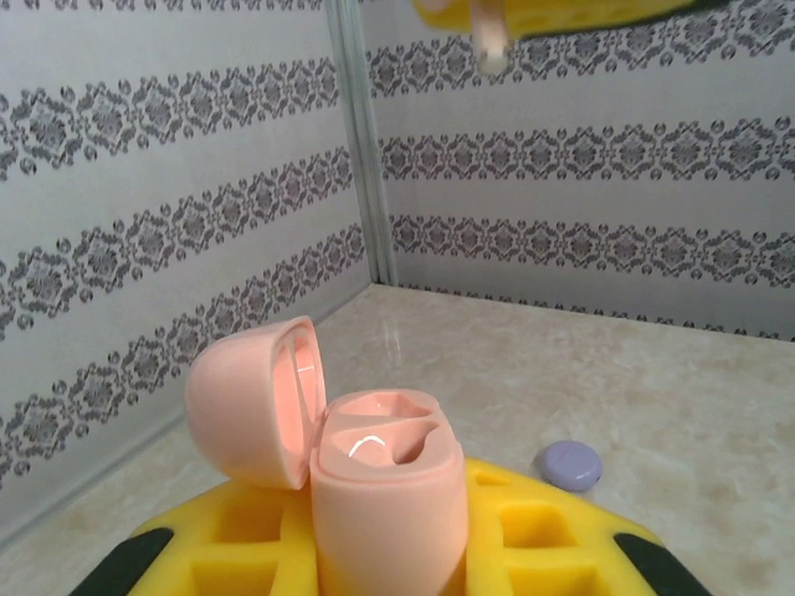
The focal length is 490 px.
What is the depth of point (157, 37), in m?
0.53
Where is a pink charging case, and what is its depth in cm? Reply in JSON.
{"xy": [386, 498], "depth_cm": 5.5}
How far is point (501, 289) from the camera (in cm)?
81.6
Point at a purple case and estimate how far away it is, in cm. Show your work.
Pixel: (570, 466)
Opposite edges: (542, 451), (599, 479)
Size in pixels = sqrt((599 - 542)**2 + (479 - 451)**2) = 64 px
Real size ~ 5.2 cm
Distance from the camera = focal length * real size / size in pixels = 490 * 5.2 / 64 = 39.8 cm
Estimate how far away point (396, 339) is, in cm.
68.6
